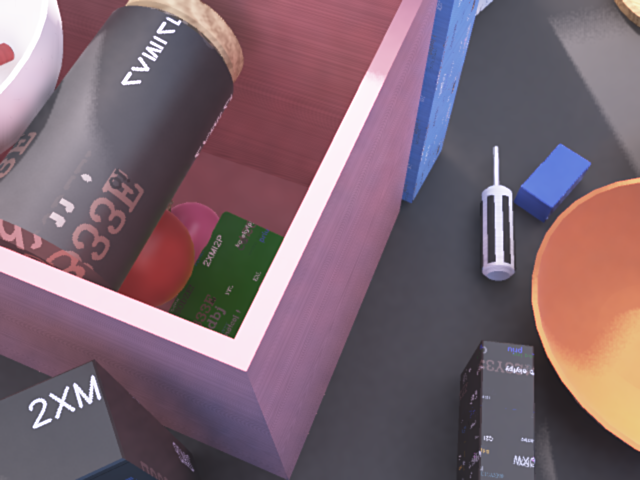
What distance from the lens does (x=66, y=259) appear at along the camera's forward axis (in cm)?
26.8

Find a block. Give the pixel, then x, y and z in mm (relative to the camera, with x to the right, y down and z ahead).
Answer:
(551, 182), at (163, -40, 455)

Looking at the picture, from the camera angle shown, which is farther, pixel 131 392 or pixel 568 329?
pixel 568 329

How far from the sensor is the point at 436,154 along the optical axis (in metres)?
0.48

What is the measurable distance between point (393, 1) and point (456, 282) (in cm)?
20.8

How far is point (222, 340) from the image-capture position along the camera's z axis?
0.20 meters

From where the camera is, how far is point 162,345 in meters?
0.21

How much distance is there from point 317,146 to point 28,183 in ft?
0.67

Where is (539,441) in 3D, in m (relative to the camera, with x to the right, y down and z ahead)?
(0.133, 0.122, 0.393)

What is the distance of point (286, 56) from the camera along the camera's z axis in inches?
14.37

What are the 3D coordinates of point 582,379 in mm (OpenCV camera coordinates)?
(160, 85, 395)

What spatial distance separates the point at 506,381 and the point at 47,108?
0.26 m

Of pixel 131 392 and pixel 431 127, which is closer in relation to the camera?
pixel 131 392

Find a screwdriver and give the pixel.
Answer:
(497, 229)

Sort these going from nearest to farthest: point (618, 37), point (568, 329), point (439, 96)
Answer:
point (439, 96) < point (568, 329) < point (618, 37)

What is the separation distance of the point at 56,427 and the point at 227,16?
0.770 ft

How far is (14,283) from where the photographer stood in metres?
0.21

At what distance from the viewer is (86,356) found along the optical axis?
11.32 inches

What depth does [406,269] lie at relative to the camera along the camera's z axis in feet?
1.47
